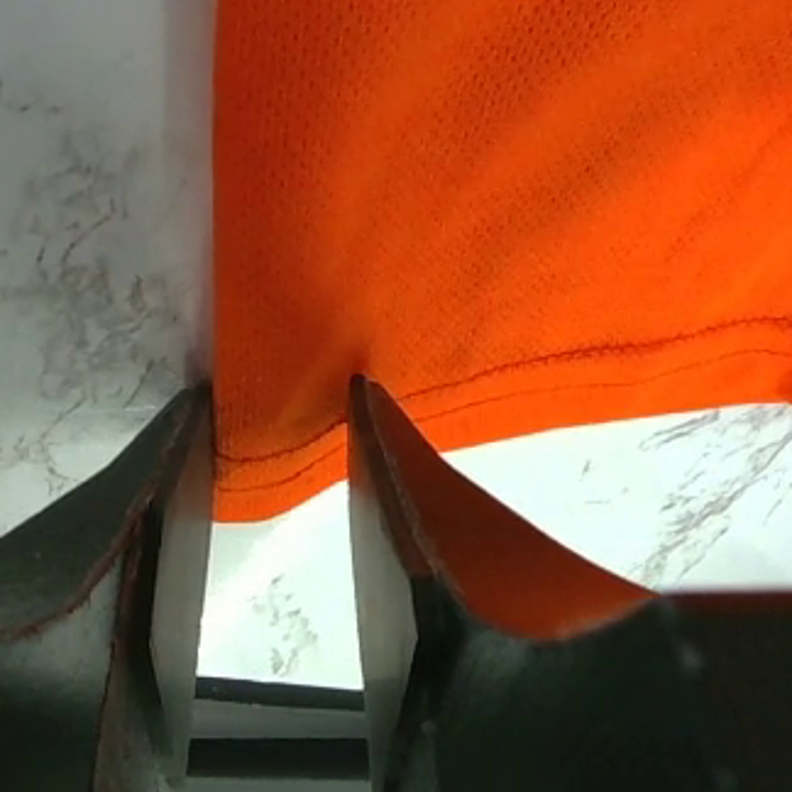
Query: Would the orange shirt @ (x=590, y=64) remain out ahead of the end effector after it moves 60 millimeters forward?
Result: nope
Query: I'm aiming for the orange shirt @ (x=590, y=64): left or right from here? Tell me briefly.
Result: right
